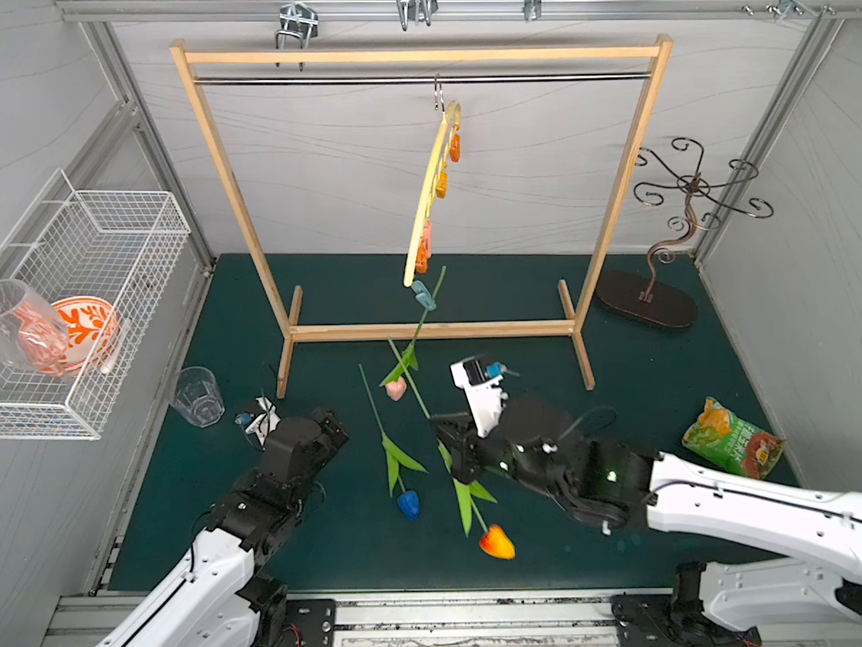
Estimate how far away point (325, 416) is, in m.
0.77
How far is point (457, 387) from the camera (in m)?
0.64
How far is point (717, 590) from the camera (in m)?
0.63
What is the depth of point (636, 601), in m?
0.77
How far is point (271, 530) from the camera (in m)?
0.59
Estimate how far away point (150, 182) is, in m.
1.06
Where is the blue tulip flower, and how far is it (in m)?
(410, 504), 0.839 m
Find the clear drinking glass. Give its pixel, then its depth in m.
(198, 398), 0.988 m
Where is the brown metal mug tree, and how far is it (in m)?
(622, 293), 1.145 m
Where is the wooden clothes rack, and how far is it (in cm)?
(571, 329), 108.2 cm
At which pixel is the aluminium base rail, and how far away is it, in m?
(410, 630), 0.762 m
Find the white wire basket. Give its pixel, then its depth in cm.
(102, 262), 78.9 cm
